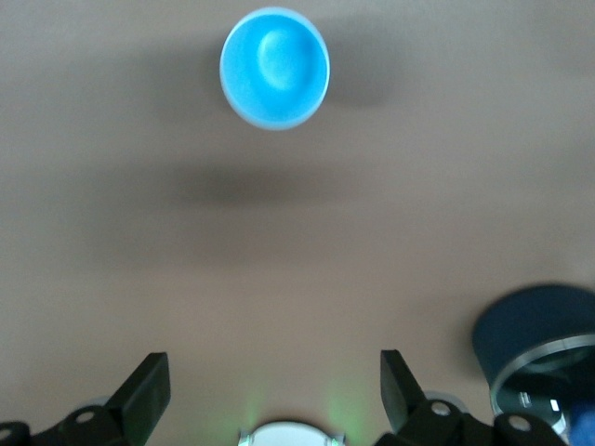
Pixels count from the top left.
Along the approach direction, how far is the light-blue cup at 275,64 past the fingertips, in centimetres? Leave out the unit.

17.8

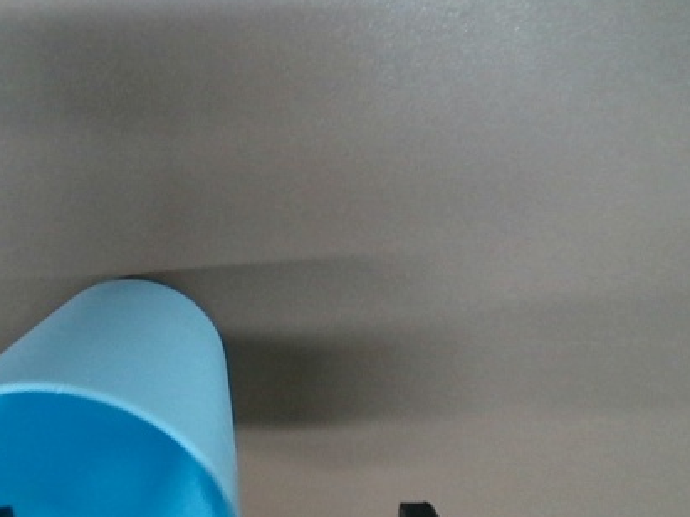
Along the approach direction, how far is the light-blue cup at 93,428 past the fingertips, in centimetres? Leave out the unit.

4.9

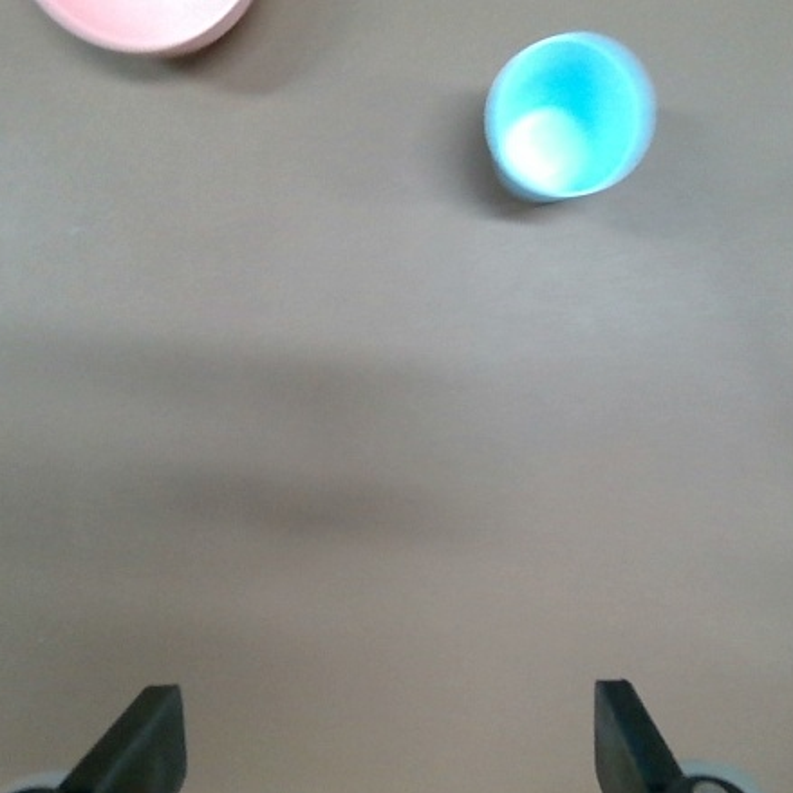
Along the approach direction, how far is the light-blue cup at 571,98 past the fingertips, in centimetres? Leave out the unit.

26.7

